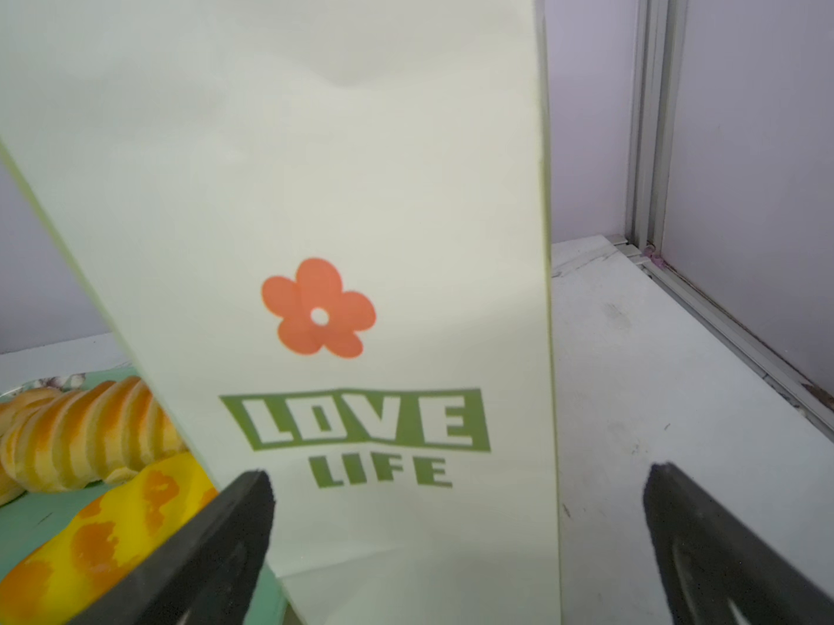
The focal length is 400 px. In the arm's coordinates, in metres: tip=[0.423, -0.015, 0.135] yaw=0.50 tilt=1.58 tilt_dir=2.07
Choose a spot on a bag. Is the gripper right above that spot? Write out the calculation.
Bag: pixel (255, 100)
Going straight down, the gripper lands: below the picture
Offset right in the picture ≈ -0.024 m
Offset up in the picture ≈ 0.015 m
Picture right, in the arm's axes = (cos(yaw), sin(yaw)) = (cos(0.50), sin(0.50)) = (0.878, 0.479)
Picture up, in the arm's axes = (-sin(yaw), cos(yaw)) = (-0.479, 0.878)
Move = offset right × picture right + offset up × picture up = -0.024 × (0.878, 0.479) + 0.015 × (-0.479, 0.878) = (-0.028, 0.002) m
New position = tip + move = (0.423, -0.015) + (-0.028, 0.002) = (0.395, -0.013) m
Length of the move = √((-0.028)² + 0.002²) = 0.028 m
Lined up (within 0.02 m)? 0.028 ≥ 0.02, so no
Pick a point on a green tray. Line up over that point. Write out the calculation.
Green tray: pixel (16, 528)
Going straight down, the gripper lands: below the picture
Offset right in the picture ≈ -0.275 m
Offset up in the picture ≈ 0.084 m
Picture right, in the arm's axes = (cos(yaw), sin(yaw)) = (cos(0.50), sin(0.50)) = (0.878, 0.479)
Picture up, in the arm's axes = (-sin(yaw), cos(yaw)) = (-0.479, 0.878)
Move = offset right × picture right + offset up × picture up = -0.275 × (0.878, 0.479) + 0.084 × (-0.479, 0.878) = (-0.282, -0.058) m
New position = tip + move = (0.423, -0.015) + (-0.282, -0.058) = (0.141, -0.073) m
Length of the move = √((-0.282)² + (-0.058)²) = 0.288 m
Lined up to begin with (within 0.02 m)? 0.288 ≥ 0.02, so no
